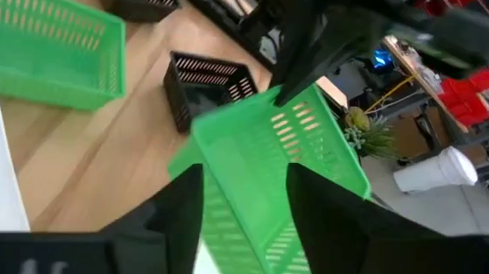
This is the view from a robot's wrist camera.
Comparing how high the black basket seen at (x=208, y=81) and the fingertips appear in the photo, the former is higher.
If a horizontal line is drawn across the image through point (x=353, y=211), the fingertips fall above it.
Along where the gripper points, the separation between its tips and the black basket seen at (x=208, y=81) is 35.1 cm.
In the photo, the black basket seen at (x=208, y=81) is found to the left of the gripper.
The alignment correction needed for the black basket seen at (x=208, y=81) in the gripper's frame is 2.6 cm to the left and 3.7 cm down.
